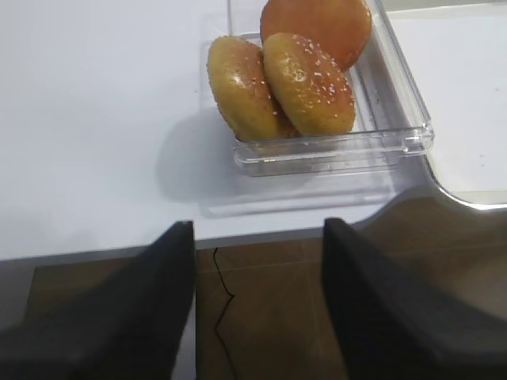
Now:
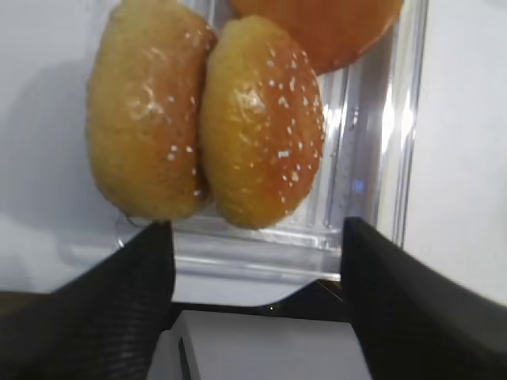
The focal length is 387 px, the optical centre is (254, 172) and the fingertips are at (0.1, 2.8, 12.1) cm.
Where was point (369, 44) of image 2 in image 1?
[361, 45]
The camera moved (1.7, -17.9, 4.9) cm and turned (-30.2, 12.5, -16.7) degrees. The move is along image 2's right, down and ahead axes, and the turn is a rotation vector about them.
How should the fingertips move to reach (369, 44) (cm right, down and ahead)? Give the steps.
Same point in image 1: (361, 45)
Lens distortion: small
Corrected for the turn = (361, 45) rotated by (30.2, -12.5, 16.7) degrees = (373, -197)
Shift in y = -197 - 44 = -241 px
Pixels from centre = -197 - 172 = -369 px
Depth = (focal length * move down - pixels from centre * move ahead) / shift = (387 * (-17.9) - (-369) * 4.9) / (-241) = (-6927.3 - (-1808.1)) / (-241) = -5119.2 / (-241) = 21.2 cm
Right of the camera = (x - centre x) * depth / focal length = (369 - 254) * 21.2 / 387 = 6.3 cm
Down from the camera = (y - centre y) * depth / focal length = (44 - 172) * 21.2 / 387 = -7.0 cm
Offset = (right, down, depth) - fingertips = (6.3, -7.0, 21.2) - (0.1, 2.8, 12.1) = (6.2, -9.8, 9.1) cm
Would closing now pinch that exact spot? no
